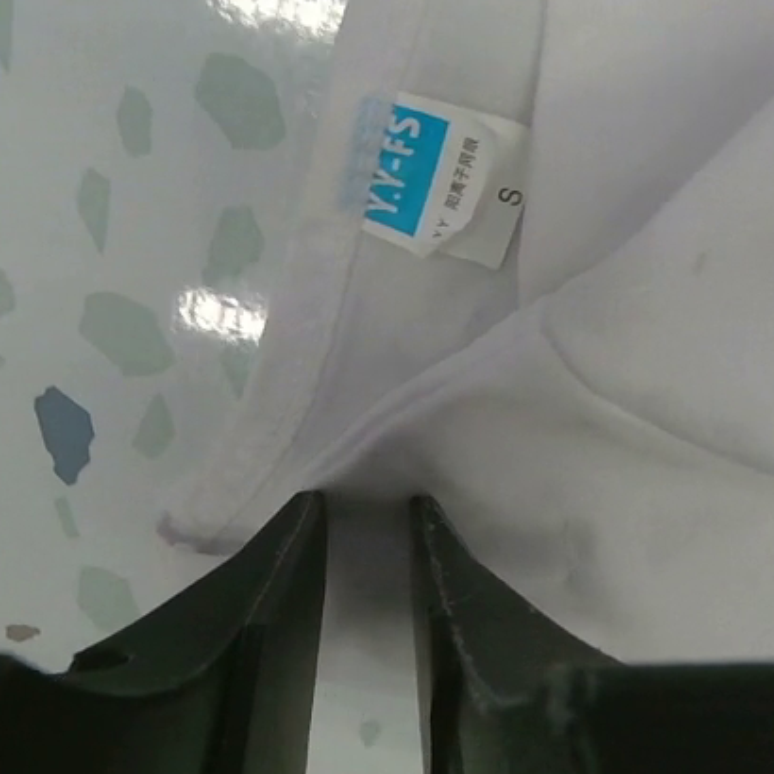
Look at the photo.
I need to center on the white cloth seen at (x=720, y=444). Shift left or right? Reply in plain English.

I'm going with right.

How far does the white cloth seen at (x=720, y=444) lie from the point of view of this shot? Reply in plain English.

Somewhere near 14 centimeters.

